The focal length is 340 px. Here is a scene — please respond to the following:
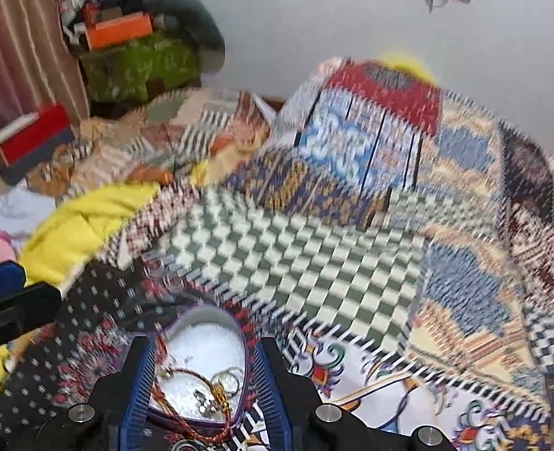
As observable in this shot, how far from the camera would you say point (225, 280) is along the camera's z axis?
0.311 meters

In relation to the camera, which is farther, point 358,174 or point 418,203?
point 358,174

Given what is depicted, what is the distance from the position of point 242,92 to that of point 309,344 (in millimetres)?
881

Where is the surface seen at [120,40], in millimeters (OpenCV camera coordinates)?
(-603, -802, 1196)

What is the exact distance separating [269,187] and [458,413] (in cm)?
38.2

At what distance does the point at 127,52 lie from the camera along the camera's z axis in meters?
1.238

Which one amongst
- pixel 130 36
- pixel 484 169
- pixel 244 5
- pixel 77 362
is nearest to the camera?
pixel 77 362

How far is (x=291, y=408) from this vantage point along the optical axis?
3.23 inches

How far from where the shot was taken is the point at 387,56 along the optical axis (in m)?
1.261

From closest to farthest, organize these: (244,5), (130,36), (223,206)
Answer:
(223,206) → (130,36) → (244,5)

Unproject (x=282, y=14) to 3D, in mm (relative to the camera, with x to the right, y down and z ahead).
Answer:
(76, -924, 1325)

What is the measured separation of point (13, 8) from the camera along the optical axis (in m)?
1.039

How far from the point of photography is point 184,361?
0.781 feet

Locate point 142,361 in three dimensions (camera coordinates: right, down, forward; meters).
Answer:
(-0.041, 0.042, 0.095)

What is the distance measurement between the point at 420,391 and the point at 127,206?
0.421 metres

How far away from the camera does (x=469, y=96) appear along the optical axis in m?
1.186

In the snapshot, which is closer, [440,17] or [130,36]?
[440,17]

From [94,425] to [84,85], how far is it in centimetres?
182.1

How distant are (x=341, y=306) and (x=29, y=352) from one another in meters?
0.315

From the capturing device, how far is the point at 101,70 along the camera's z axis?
1354 mm

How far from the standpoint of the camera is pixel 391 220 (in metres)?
0.428

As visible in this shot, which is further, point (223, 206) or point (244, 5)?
point (244, 5)

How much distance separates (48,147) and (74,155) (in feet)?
0.998
